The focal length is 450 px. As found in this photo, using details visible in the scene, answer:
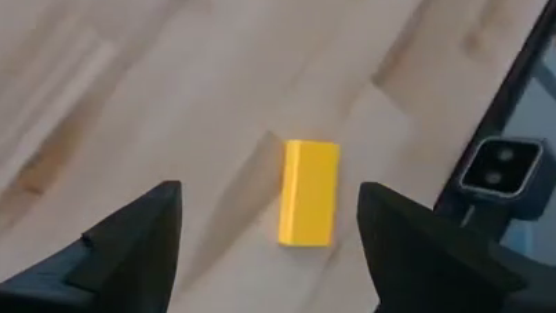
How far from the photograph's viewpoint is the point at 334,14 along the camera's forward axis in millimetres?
289

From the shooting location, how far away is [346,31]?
294mm

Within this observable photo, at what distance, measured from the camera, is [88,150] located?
227mm

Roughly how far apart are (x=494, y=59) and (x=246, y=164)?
21.9cm

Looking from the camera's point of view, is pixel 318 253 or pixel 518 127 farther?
pixel 518 127

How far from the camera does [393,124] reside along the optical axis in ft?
1.03

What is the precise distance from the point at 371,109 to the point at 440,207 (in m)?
0.09

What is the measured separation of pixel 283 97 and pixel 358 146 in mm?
63

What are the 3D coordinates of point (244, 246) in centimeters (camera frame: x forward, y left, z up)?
(26.9, 2.0, -5.3)

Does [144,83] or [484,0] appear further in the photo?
[484,0]

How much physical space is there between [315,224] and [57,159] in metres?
0.15

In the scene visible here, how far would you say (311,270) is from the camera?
11.41 inches

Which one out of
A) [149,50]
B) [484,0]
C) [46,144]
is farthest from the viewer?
[484,0]

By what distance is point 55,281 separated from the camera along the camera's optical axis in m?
0.06

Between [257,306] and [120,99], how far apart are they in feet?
0.48

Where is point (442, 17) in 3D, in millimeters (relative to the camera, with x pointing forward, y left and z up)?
(329, -118, 101)

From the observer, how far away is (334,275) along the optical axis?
29.8cm

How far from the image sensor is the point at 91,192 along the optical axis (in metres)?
0.23

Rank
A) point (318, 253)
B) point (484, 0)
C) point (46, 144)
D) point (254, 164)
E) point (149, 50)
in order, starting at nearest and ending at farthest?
point (46, 144), point (149, 50), point (254, 164), point (318, 253), point (484, 0)

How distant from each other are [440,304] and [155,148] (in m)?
0.19

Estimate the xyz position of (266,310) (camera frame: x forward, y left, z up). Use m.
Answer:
(0.278, 0.007, -0.093)

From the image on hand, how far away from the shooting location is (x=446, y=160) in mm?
336

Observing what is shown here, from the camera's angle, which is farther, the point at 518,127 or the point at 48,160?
the point at 518,127
